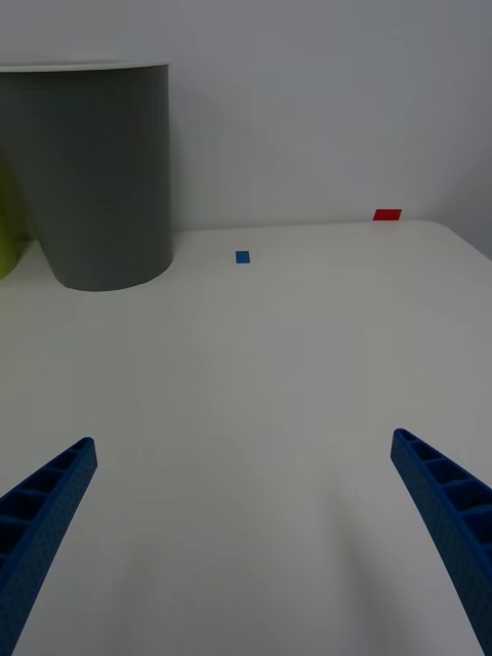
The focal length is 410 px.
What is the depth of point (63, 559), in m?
0.241
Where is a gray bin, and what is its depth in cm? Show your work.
Position in the image: (92, 173)
Edges: (83, 65), (89, 290)
Span in pixels = sqrt((89 - 83)^2 + (290 - 65)^2) = 225 px
Physical span ≈ 24.0 cm
Depth = focal length * physical span / span in pixels = 410 * 24.0 / 225 = 43.7 cm
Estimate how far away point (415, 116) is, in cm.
54.2
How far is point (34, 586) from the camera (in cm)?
10.3
